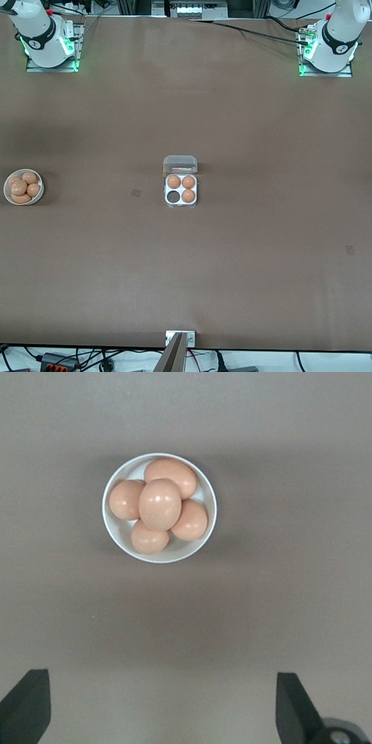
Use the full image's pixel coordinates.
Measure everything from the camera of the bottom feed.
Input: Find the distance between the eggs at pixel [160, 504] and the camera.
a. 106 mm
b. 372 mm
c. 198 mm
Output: b
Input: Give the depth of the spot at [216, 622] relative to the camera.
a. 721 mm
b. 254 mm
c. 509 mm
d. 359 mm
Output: c
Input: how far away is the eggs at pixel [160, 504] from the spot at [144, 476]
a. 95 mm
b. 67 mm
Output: b
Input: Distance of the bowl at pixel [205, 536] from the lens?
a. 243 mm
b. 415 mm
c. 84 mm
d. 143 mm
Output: b
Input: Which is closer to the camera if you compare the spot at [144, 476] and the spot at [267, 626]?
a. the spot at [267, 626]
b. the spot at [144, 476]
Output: b
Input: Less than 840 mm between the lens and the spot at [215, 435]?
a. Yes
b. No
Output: a
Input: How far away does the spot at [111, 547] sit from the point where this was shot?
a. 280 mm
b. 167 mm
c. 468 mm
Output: c
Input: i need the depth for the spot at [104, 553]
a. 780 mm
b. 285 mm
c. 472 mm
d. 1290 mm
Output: c
